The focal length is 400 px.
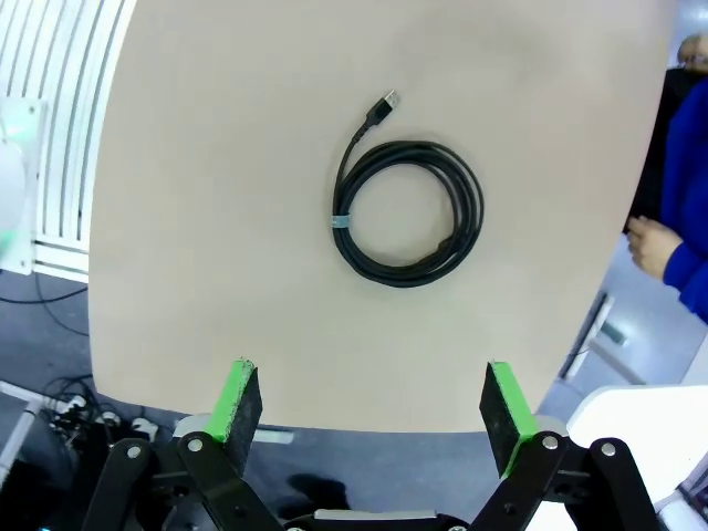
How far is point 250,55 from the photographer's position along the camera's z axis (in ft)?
0.953

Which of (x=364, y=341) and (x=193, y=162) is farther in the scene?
(x=364, y=341)

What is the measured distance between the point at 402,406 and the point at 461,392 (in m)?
0.079

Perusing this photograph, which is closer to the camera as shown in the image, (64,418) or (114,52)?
(114,52)

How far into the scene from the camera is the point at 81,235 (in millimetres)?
449

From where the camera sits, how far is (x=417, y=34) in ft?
1.013

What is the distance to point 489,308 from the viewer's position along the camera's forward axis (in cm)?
43.6

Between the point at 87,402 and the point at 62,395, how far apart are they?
146 mm

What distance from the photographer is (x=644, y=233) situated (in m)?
0.542

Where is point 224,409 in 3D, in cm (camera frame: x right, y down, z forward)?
(-3.8, 3.9, 10.8)

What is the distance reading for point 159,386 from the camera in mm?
393

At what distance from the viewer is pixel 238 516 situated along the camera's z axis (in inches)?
2.78

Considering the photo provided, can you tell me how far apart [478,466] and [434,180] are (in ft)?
6.492

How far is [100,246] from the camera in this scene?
12.70 inches

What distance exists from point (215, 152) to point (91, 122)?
24.1cm

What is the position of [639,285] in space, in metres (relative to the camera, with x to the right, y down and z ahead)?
(1.462, 0.062, 1.708)

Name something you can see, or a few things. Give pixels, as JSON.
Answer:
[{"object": "cable", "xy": [408, 214]}]

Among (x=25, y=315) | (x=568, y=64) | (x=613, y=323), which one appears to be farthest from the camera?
(x=613, y=323)
